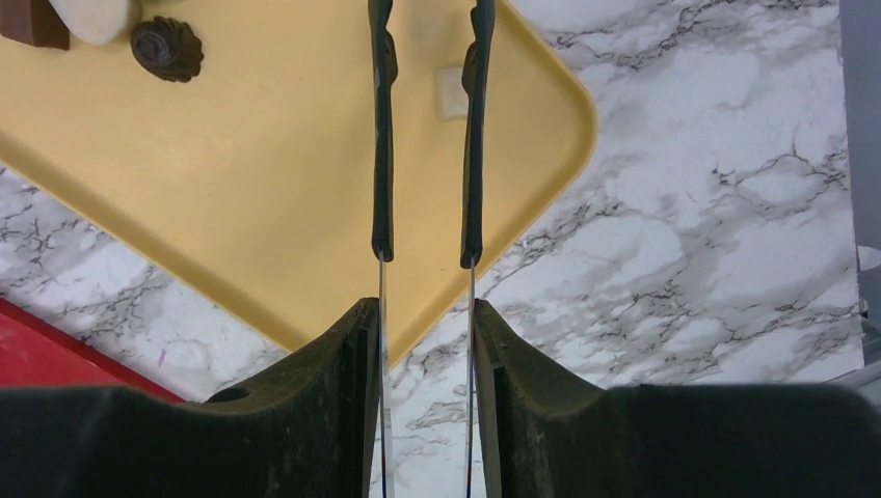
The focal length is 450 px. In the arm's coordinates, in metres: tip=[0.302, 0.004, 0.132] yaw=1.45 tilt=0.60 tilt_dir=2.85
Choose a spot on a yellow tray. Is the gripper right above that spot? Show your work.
Yellow tray: pixel (215, 166)
Spot straight below the gripper: (412, 228)
Gap right in the picture ≈ -0.102 m
Gap up in the picture ≈ 0.039 m
Picture right, in the arm's axes = (cos(yaw), sin(yaw)) = (cos(1.45), sin(1.45)) = (0.121, 0.993)
Picture up, in the arm's axes = (-sin(yaw), cos(yaw)) = (-0.993, 0.121)
Move = gap right × picture right + gap up × picture up = -0.102 × (0.121, 0.993) + 0.039 × (-0.993, 0.121) = (-0.051, -0.097) m
Goal = tip + move = (0.302, 0.004) + (-0.051, -0.097) = (0.251, -0.093) m
Length of the move = √((-0.051)² + (-0.097)²) = 0.110 m
Lined up (within 0.02 m)? 0.110 ≥ 0.02, so no
